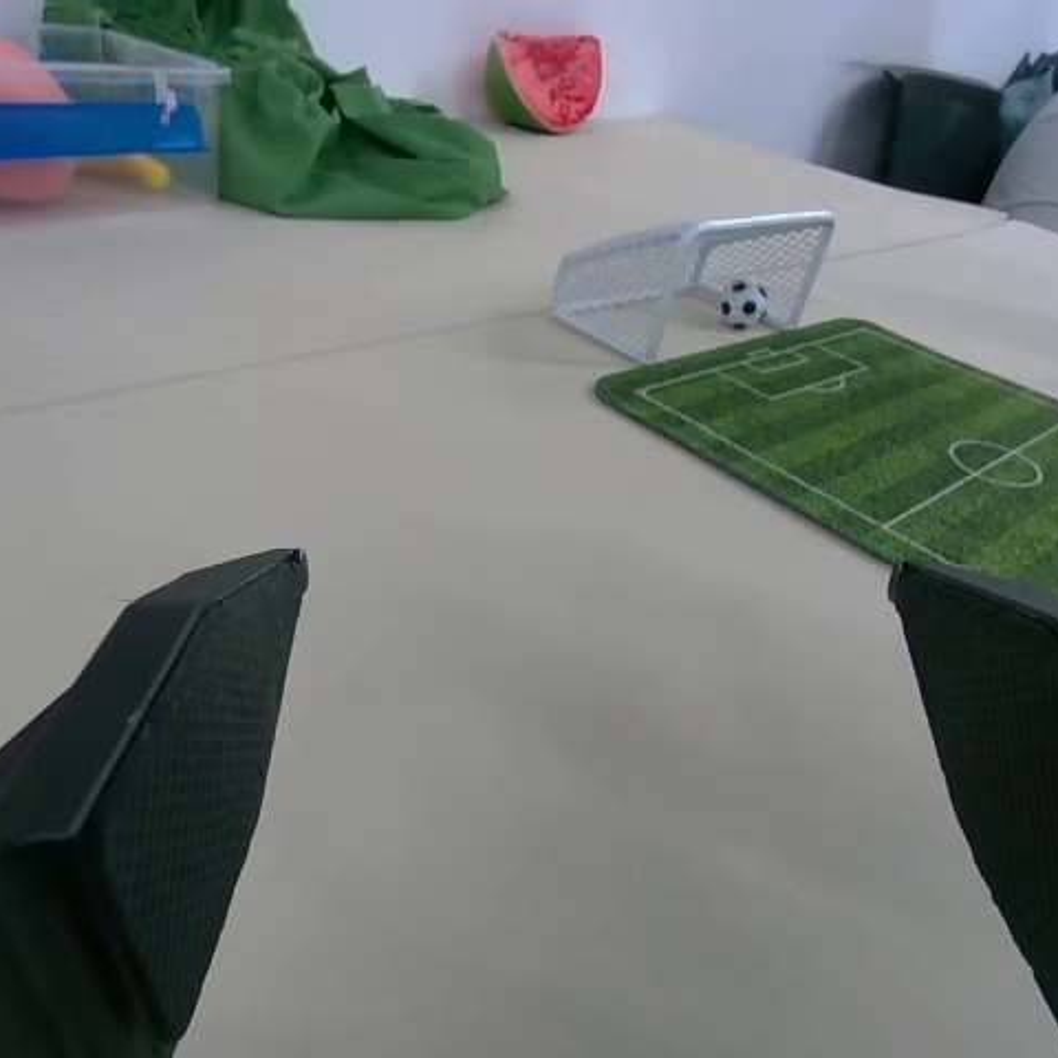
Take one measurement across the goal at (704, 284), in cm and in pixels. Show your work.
Actual span ~ 12.9 cm
Endpoints: (554, 315), (824, 260)
Apparent span = sqrt((824 - 554)**2 + (315 - 260)**2) = 276 px
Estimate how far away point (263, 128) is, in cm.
44.3
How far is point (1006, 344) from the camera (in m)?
0.446
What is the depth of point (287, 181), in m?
0.453
